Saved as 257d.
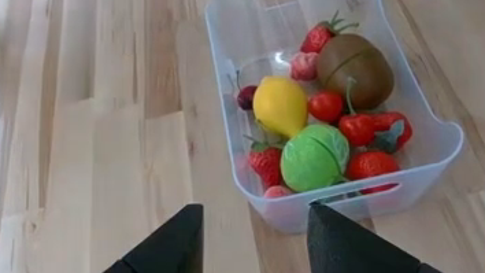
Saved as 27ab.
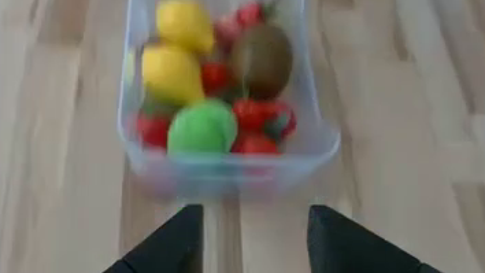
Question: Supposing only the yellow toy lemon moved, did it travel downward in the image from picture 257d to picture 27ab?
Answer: No

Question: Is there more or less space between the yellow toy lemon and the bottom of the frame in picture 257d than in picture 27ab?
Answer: Less

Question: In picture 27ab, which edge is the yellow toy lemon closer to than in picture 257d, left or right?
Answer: Left

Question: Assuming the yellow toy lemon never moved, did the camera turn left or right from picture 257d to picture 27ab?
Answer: Right

